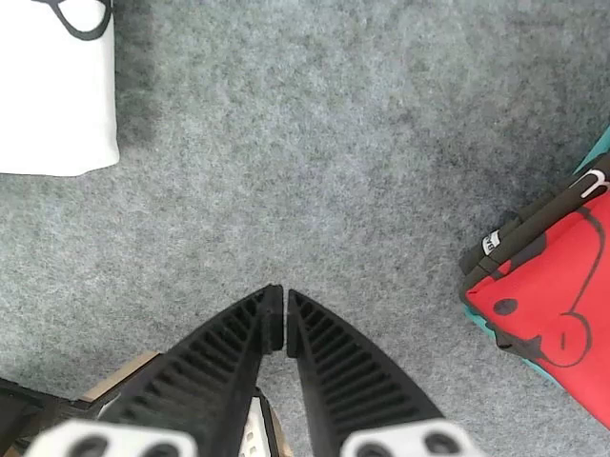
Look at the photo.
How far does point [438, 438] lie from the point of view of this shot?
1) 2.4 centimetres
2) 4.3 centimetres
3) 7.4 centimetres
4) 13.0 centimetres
3

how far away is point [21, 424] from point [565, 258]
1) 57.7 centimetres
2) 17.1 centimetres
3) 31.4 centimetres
3

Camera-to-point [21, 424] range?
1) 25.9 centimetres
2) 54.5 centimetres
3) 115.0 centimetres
1

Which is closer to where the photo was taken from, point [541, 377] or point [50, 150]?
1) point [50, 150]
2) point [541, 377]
1

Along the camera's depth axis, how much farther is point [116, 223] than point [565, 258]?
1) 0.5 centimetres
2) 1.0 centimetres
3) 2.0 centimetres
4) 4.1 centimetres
4

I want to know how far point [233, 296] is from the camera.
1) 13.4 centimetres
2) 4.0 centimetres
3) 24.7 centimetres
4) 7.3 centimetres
3

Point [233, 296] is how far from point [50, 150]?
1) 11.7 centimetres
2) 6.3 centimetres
1

